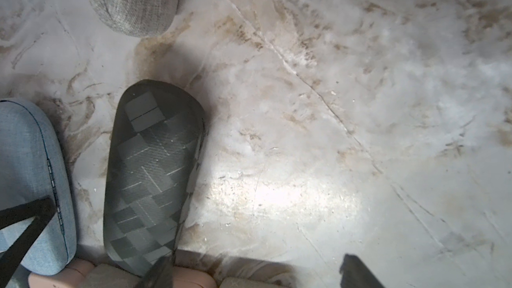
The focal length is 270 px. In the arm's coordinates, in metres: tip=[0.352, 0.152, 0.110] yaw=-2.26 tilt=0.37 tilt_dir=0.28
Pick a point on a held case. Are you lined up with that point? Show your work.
Held case: pixel (26, 180)
Going straight down, the gripper lands at: (302, 162)
Gap right in the picture ≈ -0.216 m
Gap up in the picture ≈ -0.027 m
Picture right, in the arm's axes = (cos(yaw), sin(yaw)) = (cos(-2.26), sin(-2.26)) = (-0.636, -0.772)
Picture up, in the arm's axes = (-sin(yaw), cos(yaw)) = (0.772, -0.636)
Move = gap right · picture right + gap up · picture up = -0.216 · (-0.636, -0.772) + (-0.027) · (0.772, -0.636) = (0.117, 0.184) m
Target = tip + move = (0.352, 0.152) + (0.117, 0.184) = (0.469, 0.336) m
Length of the move = √(0.117² + 0.184²) = 0.218 m
Lined up (within 0.02 m)? 0.218 ≥ 0.02, so no
